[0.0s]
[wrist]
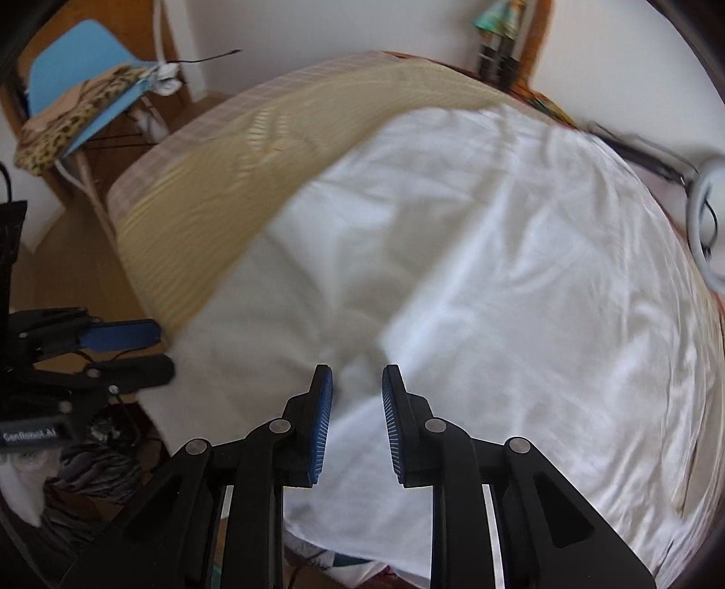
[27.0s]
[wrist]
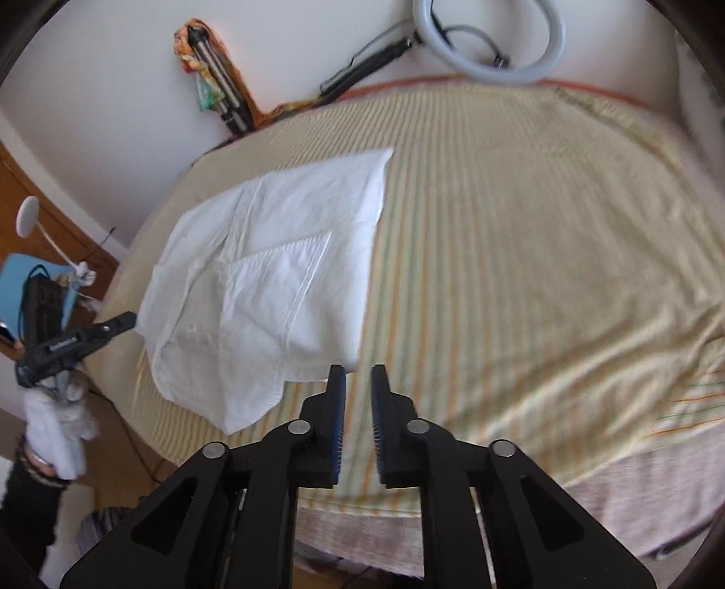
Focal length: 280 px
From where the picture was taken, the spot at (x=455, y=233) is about 17.0 cm away.
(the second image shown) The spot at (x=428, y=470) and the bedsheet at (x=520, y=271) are 12.4 cm apart.
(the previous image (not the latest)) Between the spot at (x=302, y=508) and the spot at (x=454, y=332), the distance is 12.1 cm.
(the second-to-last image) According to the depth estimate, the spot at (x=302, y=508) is 10.5 cm from the camera.
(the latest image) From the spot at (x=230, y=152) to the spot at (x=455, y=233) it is 46.8 cm.
